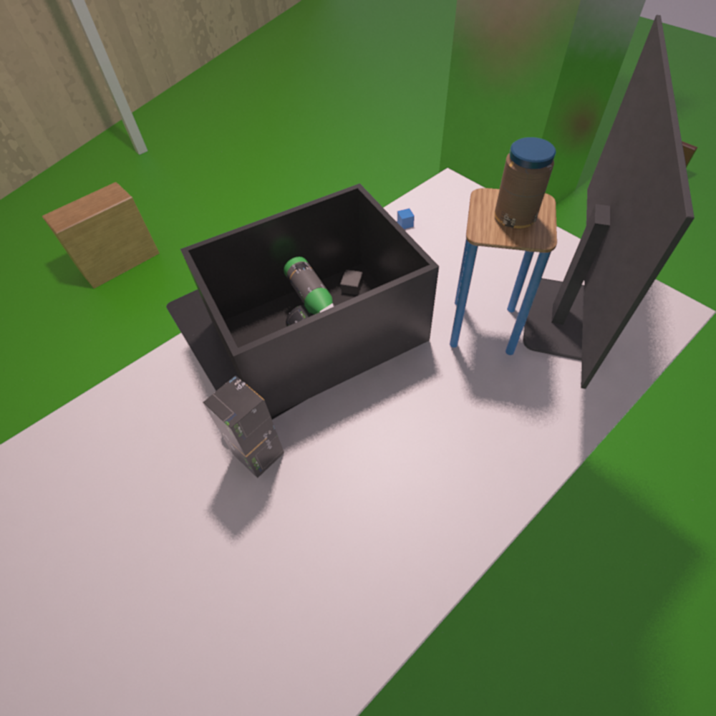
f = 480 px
Input: How far from the camera would you say the cube at (405, 218) is? (Unit: millimetres) Leave out the unit.
Output: 1257
Input: Seen from the camera, which is farther off, the block at (351, 282) or the jar at (524, 182)?
Output: block
Input: Say the depth of the bottle at (307, 285). (Unit: millimetres) Leave out the unit.
Output: 1001
Input: Quick check: how far is the cube at (405, 218) from the bottle at (307, 285)? (Unit: millimetres) Leave out the unit.
Output: 403
Input: Is the spot at (373, 269) located more distant from the camera compared to the spot at (597, 588)? (Y/N)
Output: N.
Input: Report the depth value at the spot at (361, 656). (Unit: millimetres) Leave out the unit.
Output: 719
Input: How much farther into the scene does the spot at (575, 533) lie than the spot at (279, 286)? (Unit: millimetres) Leave out the unit.
Output: 539
Input: In terms of distance from the camera, by what margin does the spot at (659, 714) exceed the spot at (290, 386)? (Unit: millimetres) Leave out the unit.
Output: 444
